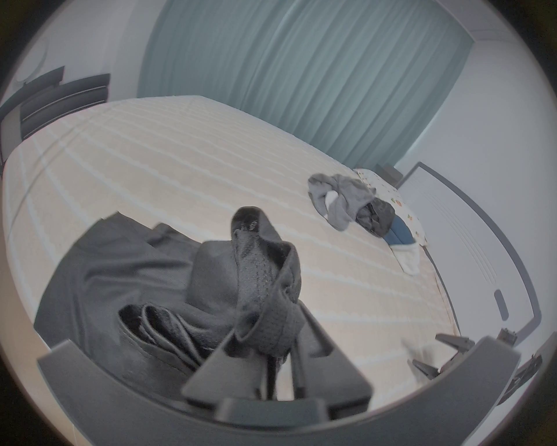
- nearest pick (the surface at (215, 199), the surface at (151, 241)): the surface at (151, 241)
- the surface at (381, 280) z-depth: 327 mm
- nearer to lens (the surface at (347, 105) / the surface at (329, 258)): the surface at (329, 258)
